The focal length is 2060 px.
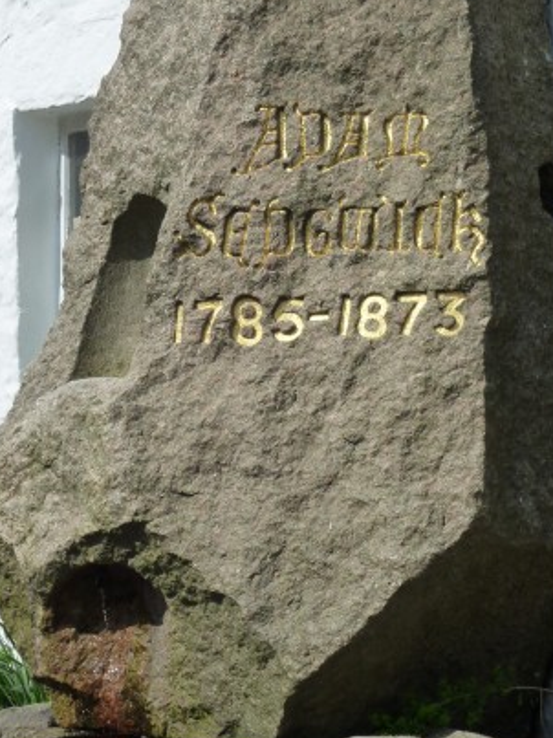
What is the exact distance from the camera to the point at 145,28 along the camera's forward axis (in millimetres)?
5094

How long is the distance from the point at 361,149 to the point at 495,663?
1.19 meters

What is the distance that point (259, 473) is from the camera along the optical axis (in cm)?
445

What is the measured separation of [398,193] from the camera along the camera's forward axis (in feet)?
14.8

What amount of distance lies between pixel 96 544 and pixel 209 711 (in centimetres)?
45

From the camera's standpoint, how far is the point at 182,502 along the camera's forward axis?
449cm

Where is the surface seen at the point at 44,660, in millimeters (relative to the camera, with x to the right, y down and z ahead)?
(-534, 671, 4758)

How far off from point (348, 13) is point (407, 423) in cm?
97

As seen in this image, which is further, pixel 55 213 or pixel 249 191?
pixel 55 213

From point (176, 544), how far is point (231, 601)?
0.58 ft

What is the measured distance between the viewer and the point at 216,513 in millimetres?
4457

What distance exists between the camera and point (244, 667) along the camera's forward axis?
14.5ft

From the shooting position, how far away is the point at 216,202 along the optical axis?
4.65 meters

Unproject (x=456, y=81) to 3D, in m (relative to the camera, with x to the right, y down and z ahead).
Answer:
(0.39, -0.63, 4.50)

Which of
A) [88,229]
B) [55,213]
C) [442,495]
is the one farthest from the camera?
[55,213]

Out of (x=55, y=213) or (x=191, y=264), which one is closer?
(x=191, y=264)

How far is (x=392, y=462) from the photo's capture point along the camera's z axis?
4346mm

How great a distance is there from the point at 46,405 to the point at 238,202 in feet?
2.19

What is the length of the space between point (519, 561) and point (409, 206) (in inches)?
31.7

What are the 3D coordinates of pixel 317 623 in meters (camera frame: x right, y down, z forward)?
(0.09, 0.53, 4.32)

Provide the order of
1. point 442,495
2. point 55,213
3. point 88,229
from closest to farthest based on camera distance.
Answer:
point 442,495 → point 88,229 → point 55,213

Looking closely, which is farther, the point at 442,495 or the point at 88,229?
the point at 88,229

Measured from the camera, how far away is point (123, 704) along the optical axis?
15.3 feet
